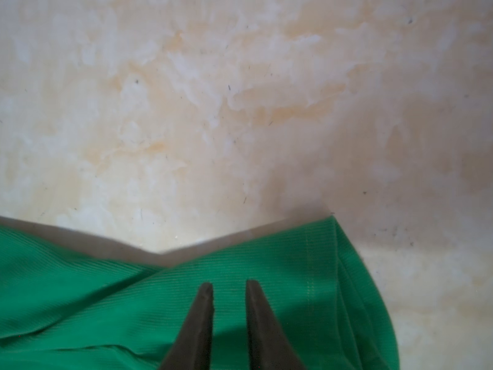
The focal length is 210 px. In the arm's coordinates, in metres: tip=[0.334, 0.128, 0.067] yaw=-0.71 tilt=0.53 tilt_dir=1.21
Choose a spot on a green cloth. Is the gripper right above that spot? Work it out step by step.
Green cloth: at (31, 305)
Going straight down, the gripper lands at: (238, 266)
Gap right in the picture ≈ -0.159 m
Gap up in the picture ≈ -0.035 m
Picture right, in the arm's axes = (cos(yaw), sin(yaw)) = (cos(-0.71), sin(-0.71)) = (0.758, -0.652)
Picture up, in the arm's axes = (-sin(yaw), cos(yaw)) = (0.652, 0.758)
Move = gap right · picture right + gap up · picture up = -0.159 · (0.758, -0.652) + (-0.035) · (0.652, 0.758) = (-0.143, 0.077) m
Goal = tip + move = (0.334, 0.128) + (-0.143, 0.077) = (0.191, 0.205) m
Distance to move = √((-0.143)² + 0.077²) = 0.162 m
Lined up (within 0.02 m)? 0.162 ≥ 0.02, so no
